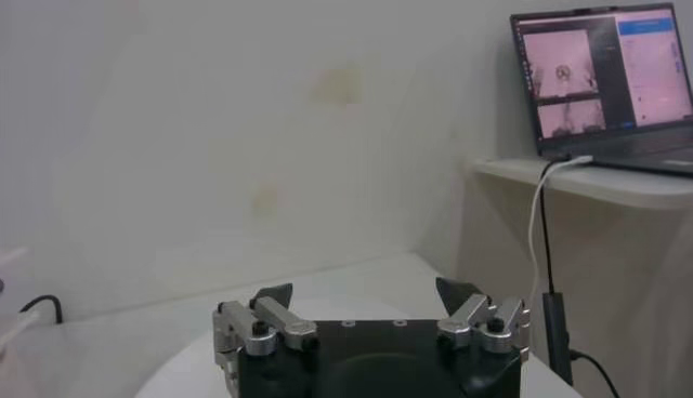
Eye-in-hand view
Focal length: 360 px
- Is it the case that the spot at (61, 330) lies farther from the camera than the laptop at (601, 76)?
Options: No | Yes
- No
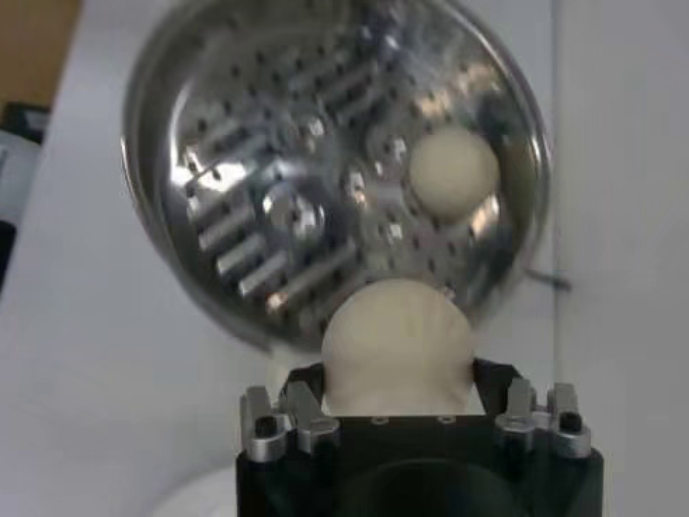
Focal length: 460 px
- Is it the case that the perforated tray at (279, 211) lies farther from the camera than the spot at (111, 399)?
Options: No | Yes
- No
